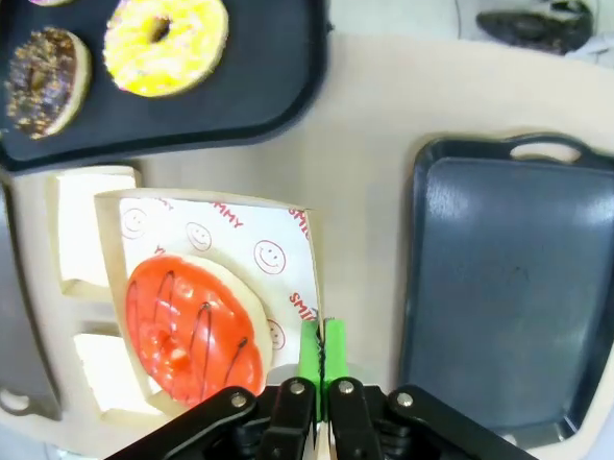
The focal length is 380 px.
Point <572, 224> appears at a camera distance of 13.6 in.
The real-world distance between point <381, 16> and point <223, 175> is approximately 41.1 in.
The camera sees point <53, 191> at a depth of 15.3 in.
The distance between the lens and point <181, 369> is 6.8 in.
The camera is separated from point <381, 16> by 43.6 in.
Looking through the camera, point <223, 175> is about 14.5 in away.
